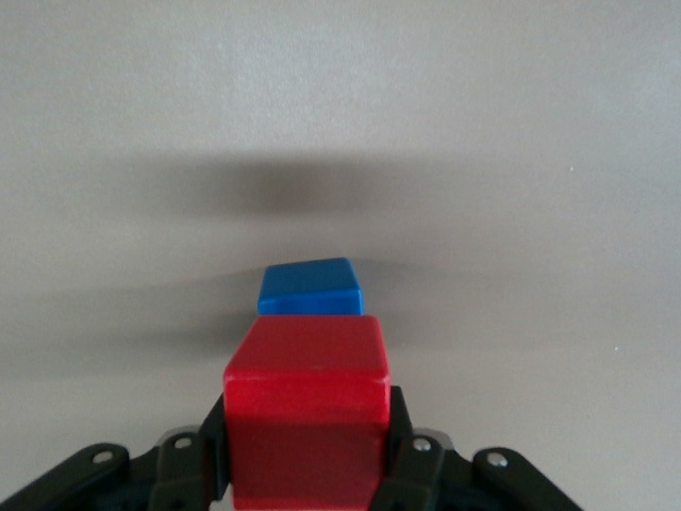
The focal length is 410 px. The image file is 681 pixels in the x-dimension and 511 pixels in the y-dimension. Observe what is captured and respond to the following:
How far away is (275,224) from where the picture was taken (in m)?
0.23

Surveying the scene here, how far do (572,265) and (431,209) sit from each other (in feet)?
0.33

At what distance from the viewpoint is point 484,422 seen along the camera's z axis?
0.29 m

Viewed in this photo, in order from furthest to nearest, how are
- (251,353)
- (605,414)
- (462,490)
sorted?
1. (605,414)
2. (251,353)
3. (462,490)

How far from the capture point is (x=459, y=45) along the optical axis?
0.697 ft

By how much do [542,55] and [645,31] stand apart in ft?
0.19

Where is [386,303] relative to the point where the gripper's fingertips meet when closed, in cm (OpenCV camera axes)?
(3.7, -3.1, 8.8)

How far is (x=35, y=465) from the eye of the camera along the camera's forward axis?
0.26 metres

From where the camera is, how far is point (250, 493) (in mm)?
130

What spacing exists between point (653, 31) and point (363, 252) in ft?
0.65

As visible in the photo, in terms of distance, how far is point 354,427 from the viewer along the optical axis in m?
0.13

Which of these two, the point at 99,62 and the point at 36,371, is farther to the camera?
the point at 36,371

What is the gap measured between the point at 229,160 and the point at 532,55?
0.17 metres

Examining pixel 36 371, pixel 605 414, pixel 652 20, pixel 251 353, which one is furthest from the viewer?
pixel 605 414

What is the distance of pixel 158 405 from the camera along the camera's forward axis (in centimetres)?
25.6

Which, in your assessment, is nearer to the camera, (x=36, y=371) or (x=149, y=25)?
(x=149, y=25)

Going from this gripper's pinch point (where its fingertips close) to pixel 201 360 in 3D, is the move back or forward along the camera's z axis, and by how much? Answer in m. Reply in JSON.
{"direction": "forward", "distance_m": 0.086}

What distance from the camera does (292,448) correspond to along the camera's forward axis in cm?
12.7

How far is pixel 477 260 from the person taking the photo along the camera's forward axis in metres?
0.25

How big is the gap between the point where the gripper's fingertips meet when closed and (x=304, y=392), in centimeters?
4.3

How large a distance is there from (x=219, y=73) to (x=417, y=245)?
0.14 meters

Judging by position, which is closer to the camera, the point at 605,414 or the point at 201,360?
the point at 201,360

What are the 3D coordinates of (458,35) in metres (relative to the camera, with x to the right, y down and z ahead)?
(0.059, -0.114, 0.211)

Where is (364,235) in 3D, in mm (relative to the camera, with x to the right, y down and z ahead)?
(12, -12, 237)

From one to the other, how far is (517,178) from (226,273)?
17.6 centimetres

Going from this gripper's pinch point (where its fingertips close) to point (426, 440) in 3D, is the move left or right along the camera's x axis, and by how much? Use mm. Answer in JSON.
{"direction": "right", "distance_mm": 34}

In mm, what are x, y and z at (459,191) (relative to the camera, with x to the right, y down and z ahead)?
(66, -38, 235)
